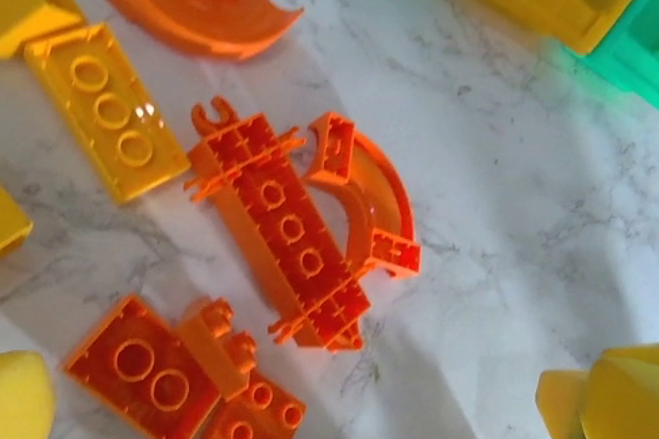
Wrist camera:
> Which way would a fan aimed from the orange curved lego near (200, 14) at the small yellow block near (80, 65) push the air, right or left as seen by the camera?
left
> Turn the picture a full 360 degrees. Is the orange curved lego near (200, 14) now to the right or left of the small yellow block near (80, 65)?
right
